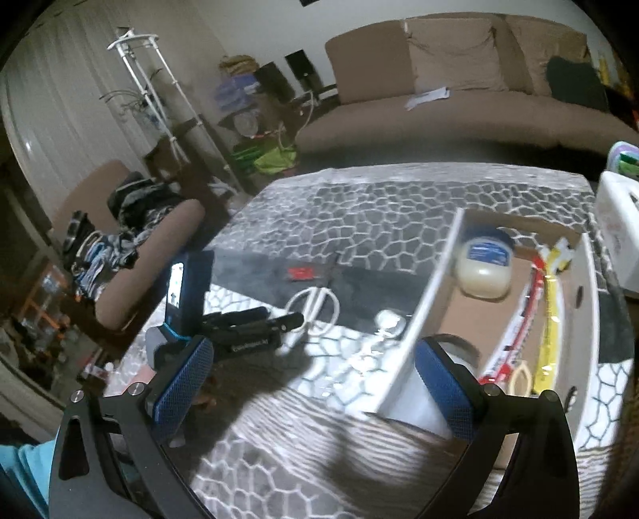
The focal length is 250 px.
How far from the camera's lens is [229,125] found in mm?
1703

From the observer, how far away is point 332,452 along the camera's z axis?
188 millimetres

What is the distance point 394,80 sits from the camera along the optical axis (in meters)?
1.058

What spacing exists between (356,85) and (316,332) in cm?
155.9

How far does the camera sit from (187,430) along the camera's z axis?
0.208 m

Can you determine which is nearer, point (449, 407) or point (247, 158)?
point (449, 407)

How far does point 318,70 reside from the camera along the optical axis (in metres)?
1.389

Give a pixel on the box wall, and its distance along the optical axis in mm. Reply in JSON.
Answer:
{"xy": [439, 282], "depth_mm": 205}

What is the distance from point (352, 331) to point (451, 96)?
1.113 meters

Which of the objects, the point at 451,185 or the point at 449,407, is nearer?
the point at 449,407

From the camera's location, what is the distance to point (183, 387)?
0.076 metres

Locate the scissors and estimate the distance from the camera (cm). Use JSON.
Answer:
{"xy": [315, 307], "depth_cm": 32.5}

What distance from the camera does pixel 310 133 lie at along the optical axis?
111.3 cm

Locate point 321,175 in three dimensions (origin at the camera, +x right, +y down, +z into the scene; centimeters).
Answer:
(1.9, -23.8, 62.2)

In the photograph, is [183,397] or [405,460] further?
[405,460]

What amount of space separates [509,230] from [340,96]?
1.558 m

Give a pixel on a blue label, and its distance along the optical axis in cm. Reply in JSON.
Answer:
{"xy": [488, 253], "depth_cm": 21.7}

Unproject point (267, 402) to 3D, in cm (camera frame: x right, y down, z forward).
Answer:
(-5.5, 16.2, 25.4)

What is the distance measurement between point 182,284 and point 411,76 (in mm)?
1461

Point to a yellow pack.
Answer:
(552,323)

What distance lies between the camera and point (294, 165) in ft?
4.621

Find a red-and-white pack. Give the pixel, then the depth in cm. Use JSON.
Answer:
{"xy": [515, 331], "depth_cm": 17.2}
